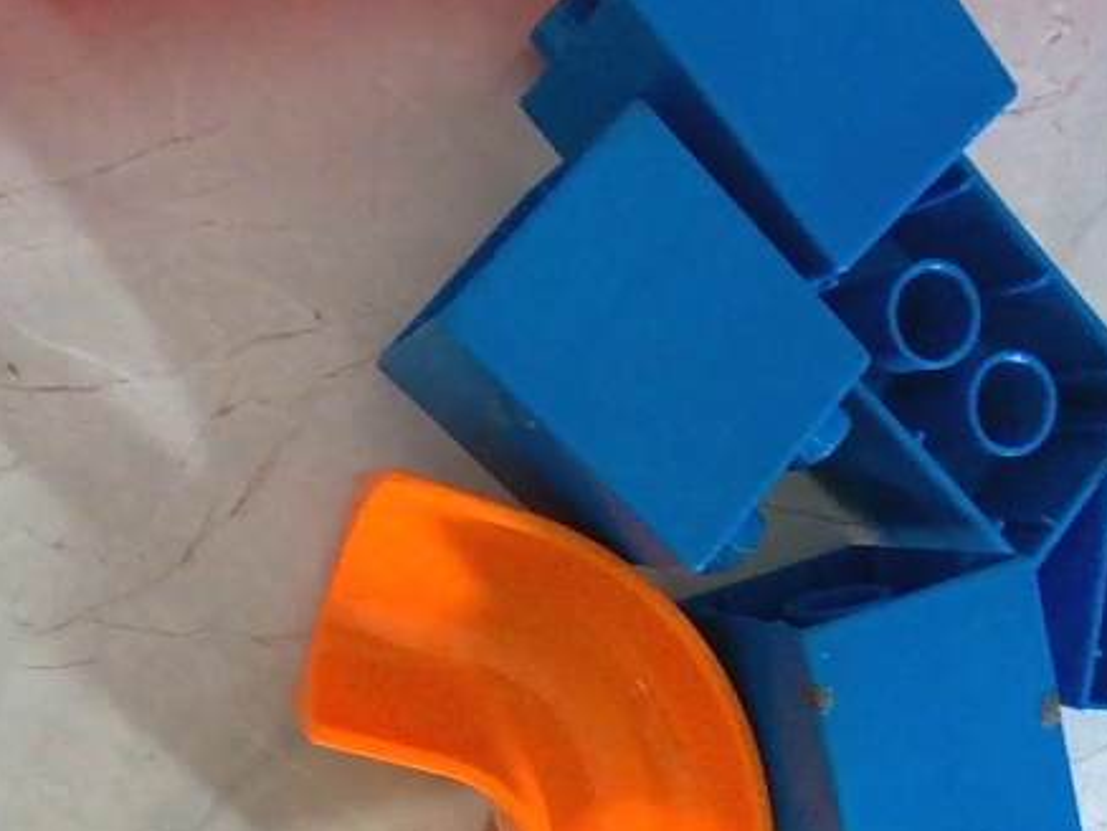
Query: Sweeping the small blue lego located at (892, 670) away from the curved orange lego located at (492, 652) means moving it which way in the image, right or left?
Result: Right
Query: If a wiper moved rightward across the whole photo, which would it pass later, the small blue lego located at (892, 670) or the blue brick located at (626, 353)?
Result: The small blue lego
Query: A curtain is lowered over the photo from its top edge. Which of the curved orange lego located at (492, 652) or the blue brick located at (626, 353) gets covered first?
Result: The blue brick
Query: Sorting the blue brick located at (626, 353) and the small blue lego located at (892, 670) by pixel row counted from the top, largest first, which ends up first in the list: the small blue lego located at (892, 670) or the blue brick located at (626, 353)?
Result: The small blue lego
